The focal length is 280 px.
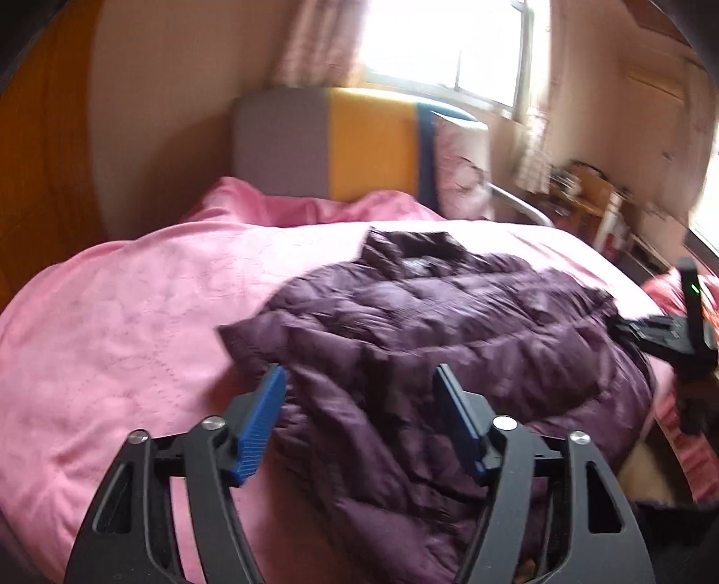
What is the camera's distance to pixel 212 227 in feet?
1.57

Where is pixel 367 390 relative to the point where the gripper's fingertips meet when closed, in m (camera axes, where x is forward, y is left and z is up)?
(0.041, -0.007, -0.023)

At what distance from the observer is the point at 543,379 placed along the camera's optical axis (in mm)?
162

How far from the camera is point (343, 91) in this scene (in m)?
0.86

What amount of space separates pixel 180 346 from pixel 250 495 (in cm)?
17.4

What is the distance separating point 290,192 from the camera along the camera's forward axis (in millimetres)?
955

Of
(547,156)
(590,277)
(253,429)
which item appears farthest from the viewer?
(547,156)

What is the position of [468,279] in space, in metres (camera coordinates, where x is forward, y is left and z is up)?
(0.289, -0.122, 0.023)

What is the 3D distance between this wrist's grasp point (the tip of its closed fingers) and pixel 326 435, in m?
0.05

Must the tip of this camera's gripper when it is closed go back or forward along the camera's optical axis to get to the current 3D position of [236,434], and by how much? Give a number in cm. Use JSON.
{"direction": "back", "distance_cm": 6.0}

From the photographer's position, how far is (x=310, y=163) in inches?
36.76

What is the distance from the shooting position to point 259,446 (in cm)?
7.8

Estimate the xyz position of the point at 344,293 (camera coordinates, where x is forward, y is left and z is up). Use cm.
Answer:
(27.5, 1.3, 0.7)

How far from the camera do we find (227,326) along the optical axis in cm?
22.0

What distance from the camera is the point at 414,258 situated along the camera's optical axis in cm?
37.1

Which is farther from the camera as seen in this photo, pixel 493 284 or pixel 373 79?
pixel 373 79

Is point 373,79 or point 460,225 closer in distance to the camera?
point 460,225

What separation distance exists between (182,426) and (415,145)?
3.950 ft

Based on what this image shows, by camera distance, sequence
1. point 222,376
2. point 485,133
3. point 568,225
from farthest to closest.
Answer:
1. point 568,225
2. point 485,133
3. point 222,376

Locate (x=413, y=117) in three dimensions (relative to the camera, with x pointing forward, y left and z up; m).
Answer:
(0.974, -0.235, 0.779)

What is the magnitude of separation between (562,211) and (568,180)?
344 mm

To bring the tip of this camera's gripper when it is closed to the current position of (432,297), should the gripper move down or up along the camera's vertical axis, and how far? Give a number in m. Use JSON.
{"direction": "up", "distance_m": 0.038}

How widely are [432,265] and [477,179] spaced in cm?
95.2

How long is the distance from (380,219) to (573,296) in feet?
2.53

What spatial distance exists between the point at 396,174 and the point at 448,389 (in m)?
1.12

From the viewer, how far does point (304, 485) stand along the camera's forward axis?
156 millimetres

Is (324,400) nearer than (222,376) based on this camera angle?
Yes
